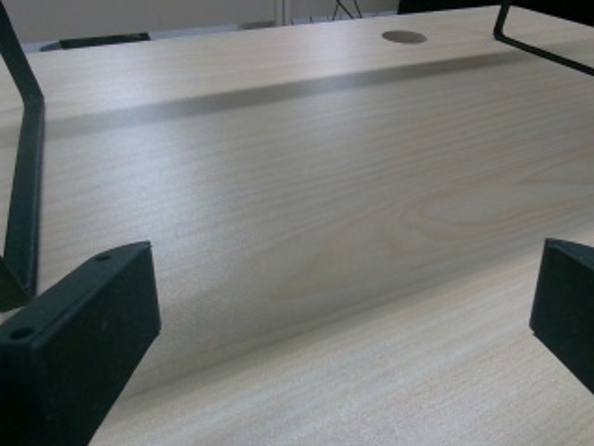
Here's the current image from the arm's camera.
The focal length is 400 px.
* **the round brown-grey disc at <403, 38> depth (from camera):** 37.4 cm
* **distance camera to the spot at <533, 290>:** 13.0 cm
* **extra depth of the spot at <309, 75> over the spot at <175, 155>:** 9.3 cm
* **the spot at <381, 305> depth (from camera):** 12.5 cm
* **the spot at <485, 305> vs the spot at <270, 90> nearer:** the spot at <485, 305>
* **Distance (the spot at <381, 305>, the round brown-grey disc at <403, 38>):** 32.8 cm
